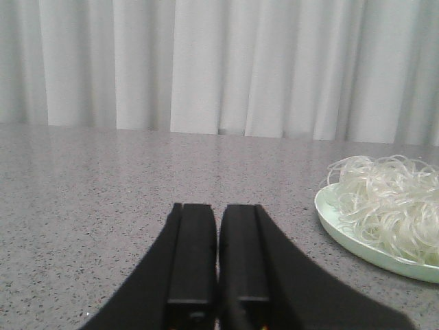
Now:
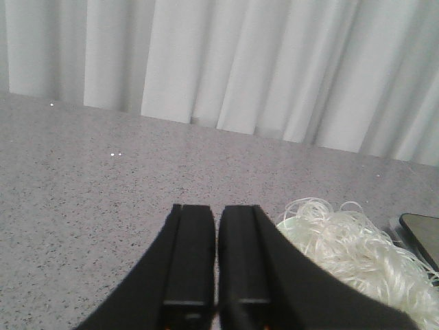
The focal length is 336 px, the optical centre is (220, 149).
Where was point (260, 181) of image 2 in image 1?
[297, 168]
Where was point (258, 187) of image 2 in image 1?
[295, 172]
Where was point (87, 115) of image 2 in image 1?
[120, 136]
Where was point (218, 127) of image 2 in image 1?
[246, 134]
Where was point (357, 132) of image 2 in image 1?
[388, 122]
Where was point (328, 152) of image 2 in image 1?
[362, 145]
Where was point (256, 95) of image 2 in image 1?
[280, 98]
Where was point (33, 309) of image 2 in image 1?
[82, 266]
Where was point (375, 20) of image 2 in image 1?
[385, 10]
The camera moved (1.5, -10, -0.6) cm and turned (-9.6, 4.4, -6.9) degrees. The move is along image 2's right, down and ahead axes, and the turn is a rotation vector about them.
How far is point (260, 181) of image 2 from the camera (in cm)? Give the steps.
Match in image 1: (297, 168)
Lens distortion: small
Without the rotation = (297, 168) rotated by (9.6, -4.4, 6.9) degrees = (271, 119)
Parallax in y = 119 - 181 = -62 px
Pixels from centre = 119 - 149 = -30 px
Depth = (focal length × move down - pixels from centre × move ahead) / parallax = (336 × (-10) - (-30) × (-0.6)) / (-62) = (-3360 - 18) / (-62) = -3378 / (-62) = 54.5 cm
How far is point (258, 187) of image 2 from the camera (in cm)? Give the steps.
Match in image 1: (295, 172)
Lens distortion: small
Without the rotation = (295, 172) rotated by (9.6, -4.4, 6.9) degrees = (268, 123)
Parallax in y = 123 - 187 = -64 px
Pixels from centre = 123 - 149 = -26 px
Depth = (focal length × move down - pixels from centre × move ahead) / parallax = (336 × (-10) - (-26) × (-0.6)) / (-64) = (-3360 - 15.6) / (-64) = -3375.6 / (-64) = 52.7 cm
